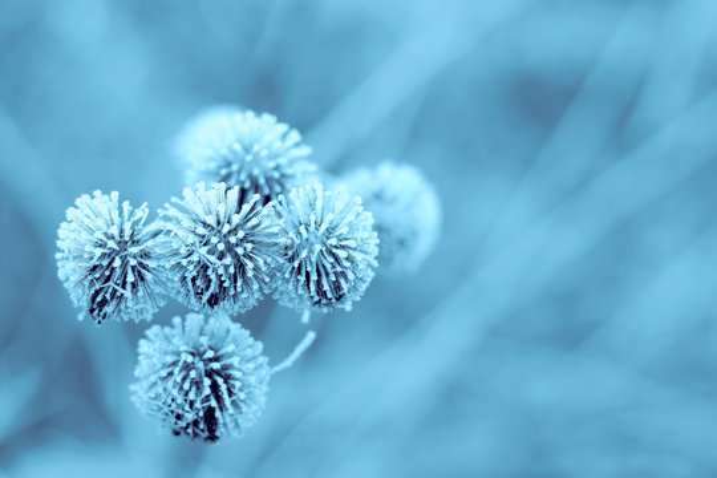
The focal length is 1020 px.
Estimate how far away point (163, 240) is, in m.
0.18
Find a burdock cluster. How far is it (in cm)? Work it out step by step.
Position in the image: (238, 258)
Edge pixels: (97, 321), (413, 167)
Size in the image = √((413 - 97)² + (321 - 167)²) = 352 px
Physical size ≈ 6.4 cm
Depth = focal length × physical size / size in the image = 1020 × 6.4 / 352 = 18.5 cm
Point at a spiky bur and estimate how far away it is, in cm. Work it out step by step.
Position in the image: (201, 377)
Edge pixels: (138, 363), (266, 392)
Size in the image = √((266 - 138)² + (392 - 363)²) = 131 px
Physical size ≈ 2.5 cm
Depth = focal length × physical size / size in the image = 1020 × 2.5 / 131 = 19.5 cm
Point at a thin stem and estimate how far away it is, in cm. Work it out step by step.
Position in the image: (296, 352)
Edge pixels: (274, 373), (315, 332)
Size in the image = √((315 - 274)² + (373 - 332)²) = 58 px
Physical size ≈ 1.2 cm
Depth = focal length × physical size / size in the image = 1020 × 1.2 / 58 = 21.1 cm
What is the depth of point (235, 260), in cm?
17.9
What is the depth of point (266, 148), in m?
0.20
